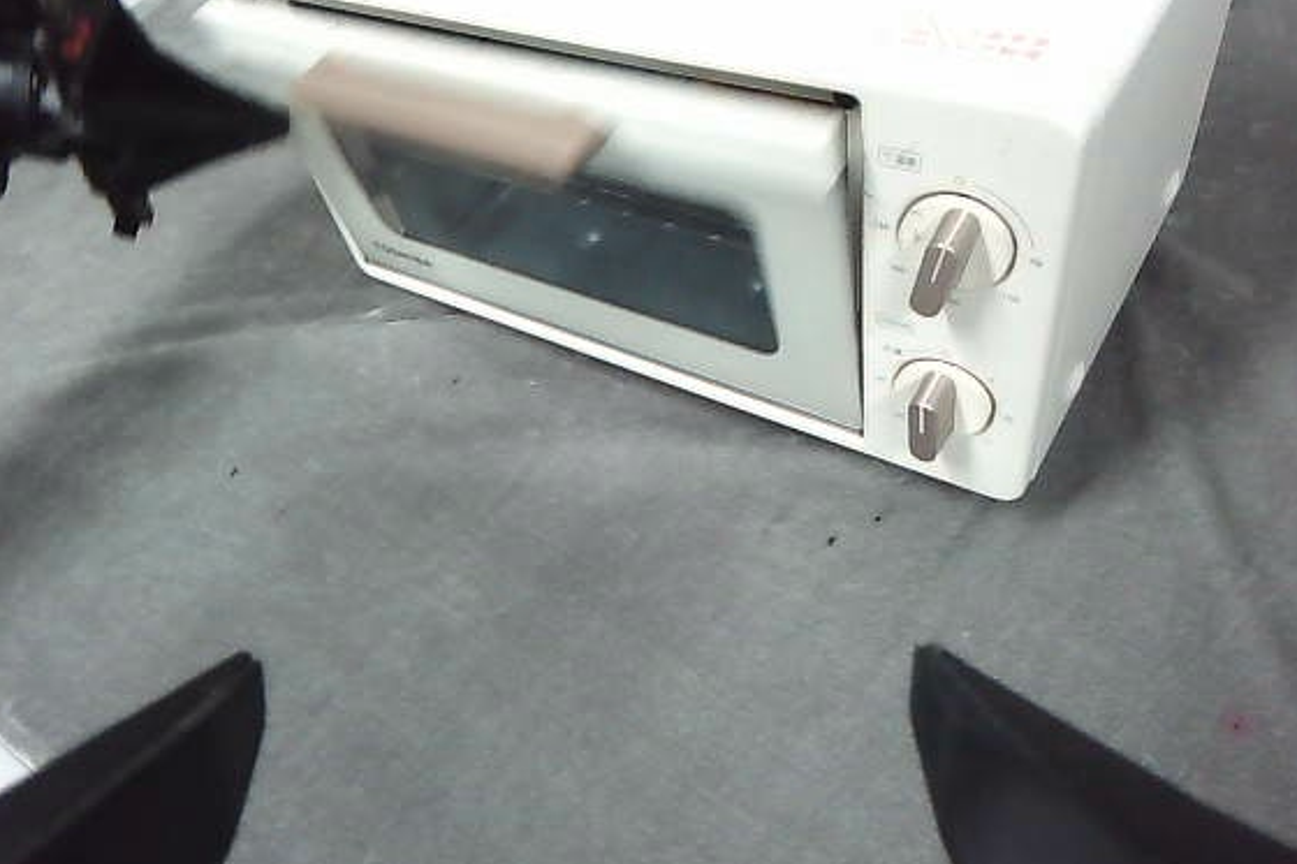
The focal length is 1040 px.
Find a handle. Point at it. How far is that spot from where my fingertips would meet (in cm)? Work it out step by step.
Where the fingertips would meet: at (594, 683), depth ≈ 12.3 cm
Handle: at (533, 140), depth ≈ 36.7 cm
Forward = object depth − fingertip depth = 36.7 − 12.3 = 24.4 cm
Right of the fingertips ≈ -1.9 cm
Down from the fingertips ≈ -13.3 cm
Total distance = √(forward² + right² + down²) = √(24.4² + (-1.9)² + (-13.3)²) = 27.9 cm
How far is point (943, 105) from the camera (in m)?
0.298
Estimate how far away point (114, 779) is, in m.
0.091
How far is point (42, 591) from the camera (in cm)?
51.8
